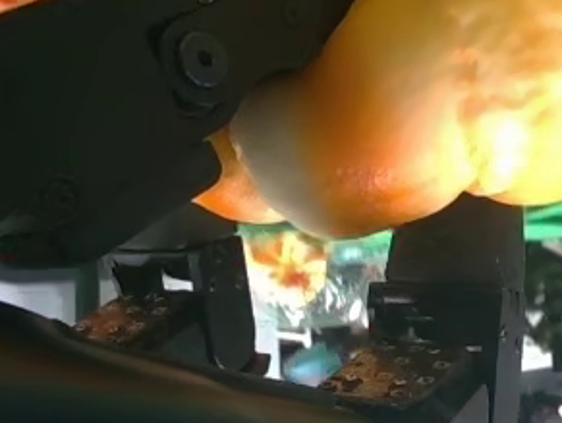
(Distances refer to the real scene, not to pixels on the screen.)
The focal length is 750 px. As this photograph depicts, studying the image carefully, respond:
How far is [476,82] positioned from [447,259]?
0.157 feet

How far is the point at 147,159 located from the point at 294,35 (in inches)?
1.38

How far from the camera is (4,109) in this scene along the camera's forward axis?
3.89 inches

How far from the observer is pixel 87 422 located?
7.6 cm

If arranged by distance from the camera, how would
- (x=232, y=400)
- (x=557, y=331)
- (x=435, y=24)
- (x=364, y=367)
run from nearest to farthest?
(x=232, y=400), (x=435, y=24), (x=364, y=367), (x=557, y=331)

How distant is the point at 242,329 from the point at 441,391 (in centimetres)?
6.3

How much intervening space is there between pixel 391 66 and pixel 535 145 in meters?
0.03

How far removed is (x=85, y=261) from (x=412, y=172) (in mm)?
55

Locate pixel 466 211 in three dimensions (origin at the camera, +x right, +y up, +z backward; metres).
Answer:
(0.039, 0.000, -0.156)

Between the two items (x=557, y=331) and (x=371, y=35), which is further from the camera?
(x=557, y=331)

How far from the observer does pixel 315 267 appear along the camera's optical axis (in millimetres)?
945

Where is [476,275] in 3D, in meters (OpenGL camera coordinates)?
(0.041, -0.013, -0.154)

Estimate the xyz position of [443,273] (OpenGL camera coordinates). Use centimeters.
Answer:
(3.5, -1.3, -15.7)

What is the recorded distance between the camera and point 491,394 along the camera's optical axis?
0.473 ft

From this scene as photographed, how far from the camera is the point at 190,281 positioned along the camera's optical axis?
0.561 ft

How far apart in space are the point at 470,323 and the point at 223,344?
57mm

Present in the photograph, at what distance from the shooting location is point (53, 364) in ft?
0.26

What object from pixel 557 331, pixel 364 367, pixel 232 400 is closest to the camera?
pixel 232 400

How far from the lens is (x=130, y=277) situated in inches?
6.80

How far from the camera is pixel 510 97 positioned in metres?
0.12

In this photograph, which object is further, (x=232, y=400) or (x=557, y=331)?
(x=557, y=331)

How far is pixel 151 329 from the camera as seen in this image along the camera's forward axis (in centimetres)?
16.1
